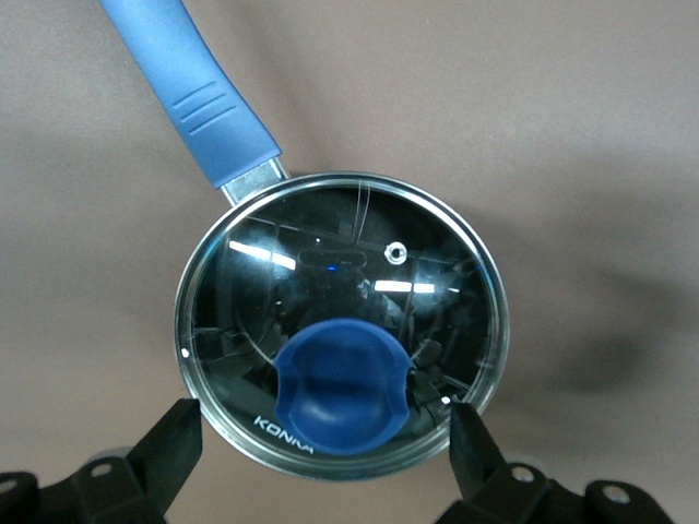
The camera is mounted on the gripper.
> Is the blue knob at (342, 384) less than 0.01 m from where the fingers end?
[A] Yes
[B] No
[B]
